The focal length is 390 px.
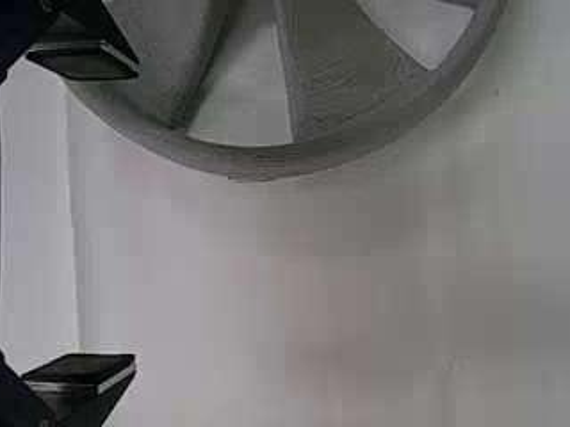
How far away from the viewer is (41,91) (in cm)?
27.6

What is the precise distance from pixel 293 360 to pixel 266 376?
2.0cm

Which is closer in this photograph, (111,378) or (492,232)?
(111,378)

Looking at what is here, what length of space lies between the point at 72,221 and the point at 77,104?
0.079 meters

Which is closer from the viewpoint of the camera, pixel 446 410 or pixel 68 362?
pixel 68 362

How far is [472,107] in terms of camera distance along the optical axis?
9.38 inches

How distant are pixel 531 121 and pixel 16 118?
34.2 cm

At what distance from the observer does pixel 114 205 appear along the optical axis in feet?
0.873

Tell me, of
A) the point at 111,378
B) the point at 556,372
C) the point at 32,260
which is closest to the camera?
the point at 111,378

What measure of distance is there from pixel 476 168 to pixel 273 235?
0.138 metres

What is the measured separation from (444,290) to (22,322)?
0.278 m

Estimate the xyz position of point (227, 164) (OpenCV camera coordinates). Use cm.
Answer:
(-3.2, -2.7, 22.0)

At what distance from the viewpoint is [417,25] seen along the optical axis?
0.242m

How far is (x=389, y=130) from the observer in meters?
0.211

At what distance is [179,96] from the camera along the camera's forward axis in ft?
0.815

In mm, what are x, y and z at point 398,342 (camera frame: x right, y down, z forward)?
(72, 83, 239)

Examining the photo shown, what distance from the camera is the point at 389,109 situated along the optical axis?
217mm

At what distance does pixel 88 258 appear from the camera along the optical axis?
0.266 meters

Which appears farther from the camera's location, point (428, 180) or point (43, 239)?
point (43, 239)

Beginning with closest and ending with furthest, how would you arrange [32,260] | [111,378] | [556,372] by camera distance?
[111,378] < [556,372] < [32,260]

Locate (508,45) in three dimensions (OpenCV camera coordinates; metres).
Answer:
(0.145, -0.110, 0.237)

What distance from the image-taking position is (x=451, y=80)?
20.5cm
